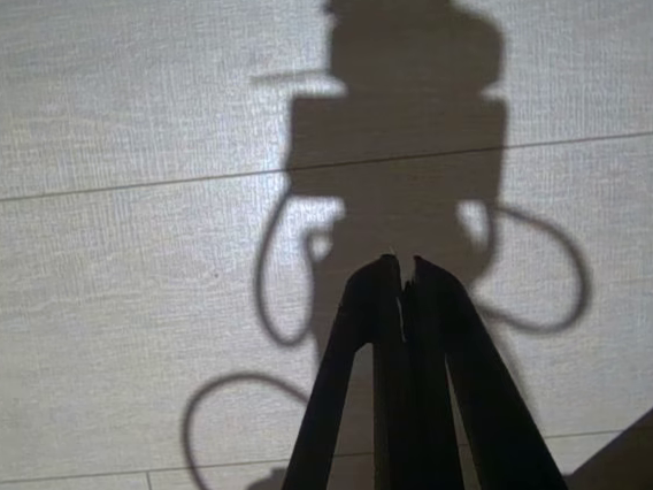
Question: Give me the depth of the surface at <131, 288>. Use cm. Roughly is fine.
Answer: 49 centimeters

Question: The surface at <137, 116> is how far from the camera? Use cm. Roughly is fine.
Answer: 47 centimeters

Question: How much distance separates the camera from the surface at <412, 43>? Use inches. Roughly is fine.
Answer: 18 inches

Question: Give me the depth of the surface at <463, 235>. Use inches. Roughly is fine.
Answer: 19 inches

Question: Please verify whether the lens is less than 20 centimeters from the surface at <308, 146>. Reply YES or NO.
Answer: NO

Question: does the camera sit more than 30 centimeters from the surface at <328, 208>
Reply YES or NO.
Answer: YES

